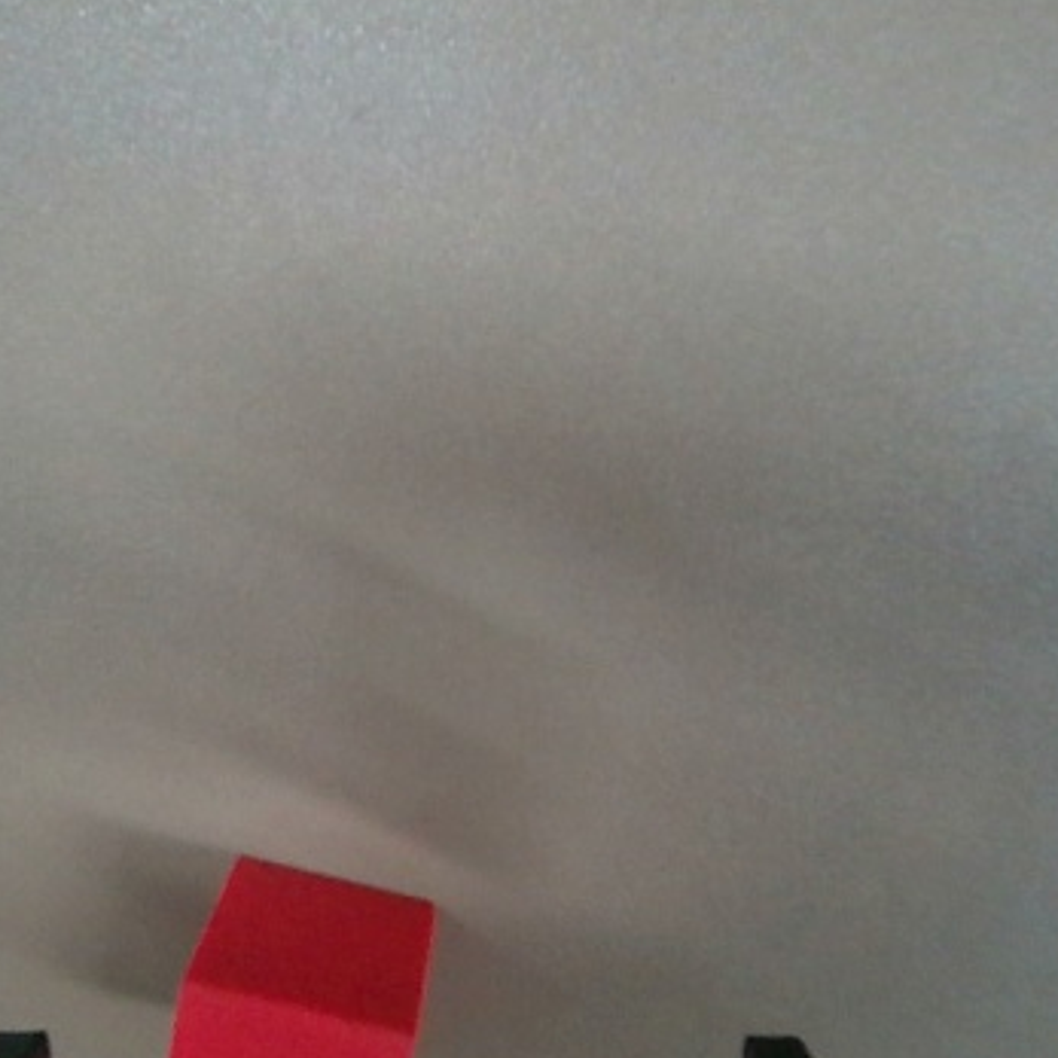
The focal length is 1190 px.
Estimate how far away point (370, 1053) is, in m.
0.16
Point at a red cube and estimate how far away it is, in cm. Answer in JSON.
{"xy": [297, 1016], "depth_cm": 15.9}
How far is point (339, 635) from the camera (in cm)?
17.5
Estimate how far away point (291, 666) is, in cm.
17.7
